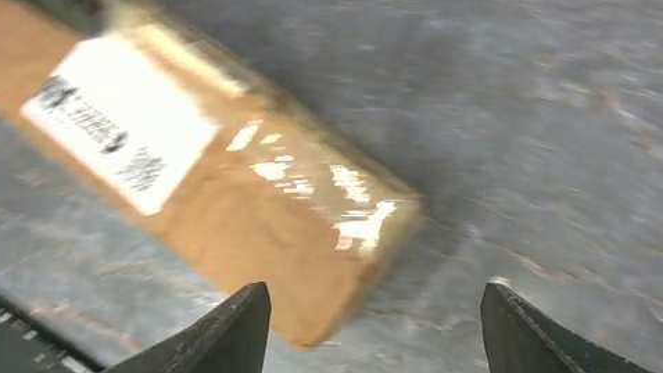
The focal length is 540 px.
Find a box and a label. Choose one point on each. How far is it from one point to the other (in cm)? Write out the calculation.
Box: at (153, 114), depth: about 21.6 cm
Label: at (115, 114), depth: about 21.9 cm
Gap in the image plane: about 1.6 cm
Depth gap = 21.9 - 21.6 = 0.3 cm
Distance = sqrt(gap in the image plane^2 + depth gap^2) = sqrt(1.6^2 + 0.3^2) = 1.6 cm
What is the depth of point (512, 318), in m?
0.119
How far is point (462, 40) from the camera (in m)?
0.271
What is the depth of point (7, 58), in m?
0.226
